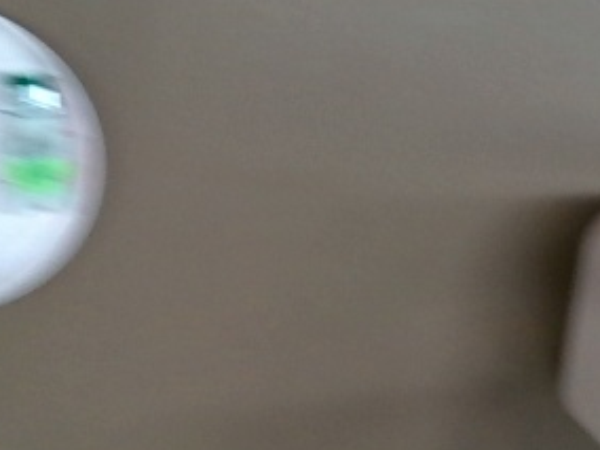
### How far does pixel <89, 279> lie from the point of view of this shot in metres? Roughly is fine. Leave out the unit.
0.54

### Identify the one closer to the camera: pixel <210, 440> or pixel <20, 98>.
pixel <20, 98>

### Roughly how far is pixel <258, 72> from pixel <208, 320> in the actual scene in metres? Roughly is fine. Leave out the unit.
0.17

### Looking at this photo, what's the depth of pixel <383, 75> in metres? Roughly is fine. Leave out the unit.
0.56

